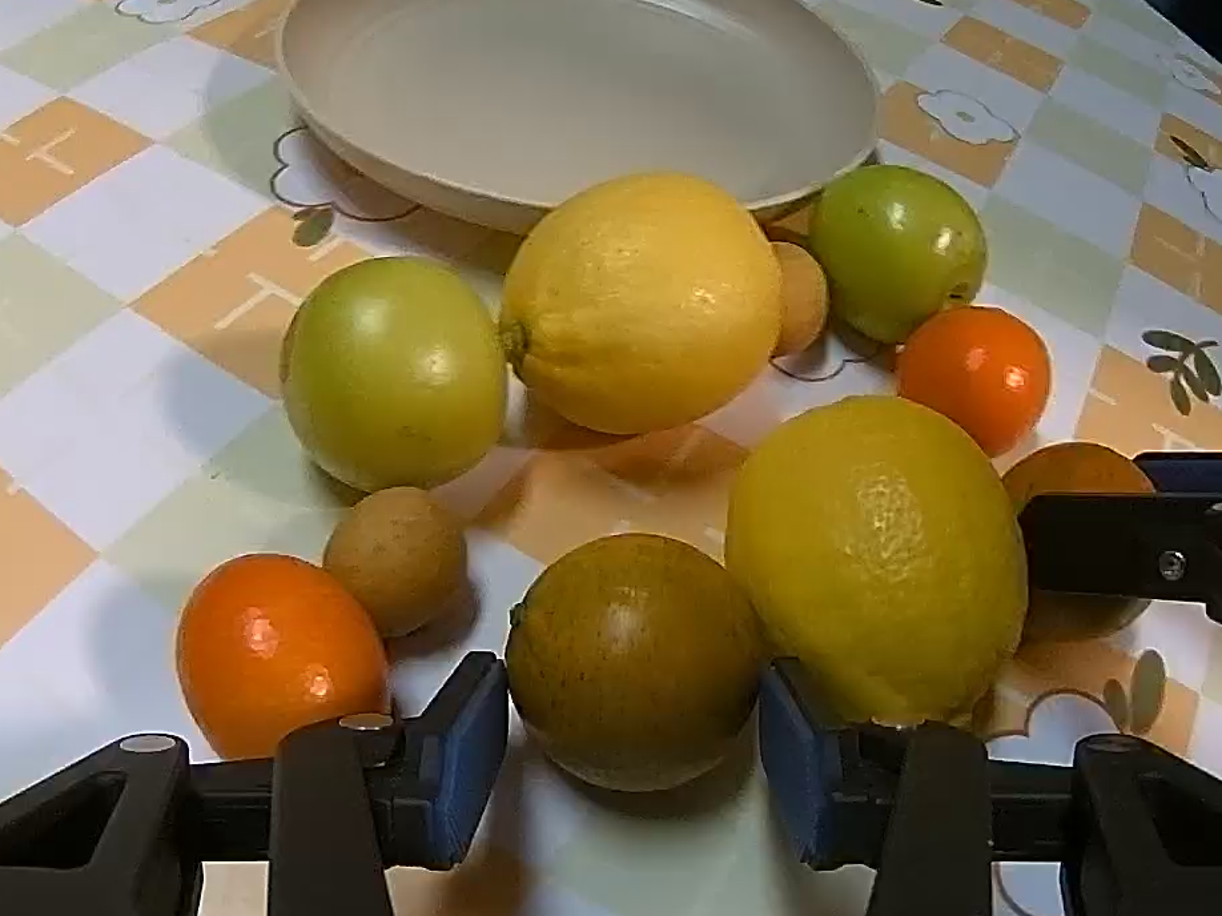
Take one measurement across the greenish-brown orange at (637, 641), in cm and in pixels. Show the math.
Real size ≈ 4.2 cm
Edge pixels: (613, 791), (655, 534)
Size in the image = √((655 − 613)² + (791 − 534)²) = 260 px
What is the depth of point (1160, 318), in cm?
30.5
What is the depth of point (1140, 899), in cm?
6.3
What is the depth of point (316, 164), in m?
0.28
